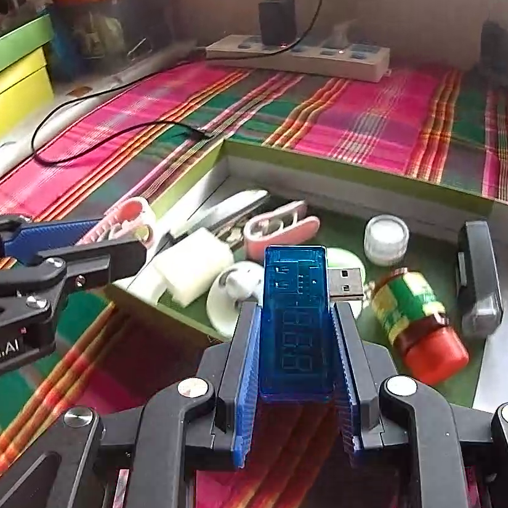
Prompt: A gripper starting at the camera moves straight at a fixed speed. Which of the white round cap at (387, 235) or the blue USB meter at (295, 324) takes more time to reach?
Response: The white round cap

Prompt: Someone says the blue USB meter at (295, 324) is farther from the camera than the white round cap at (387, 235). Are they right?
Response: No

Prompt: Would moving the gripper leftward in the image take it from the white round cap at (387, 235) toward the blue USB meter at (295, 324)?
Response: Yes

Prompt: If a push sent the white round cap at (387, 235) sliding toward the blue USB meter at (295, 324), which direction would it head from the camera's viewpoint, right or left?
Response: Left

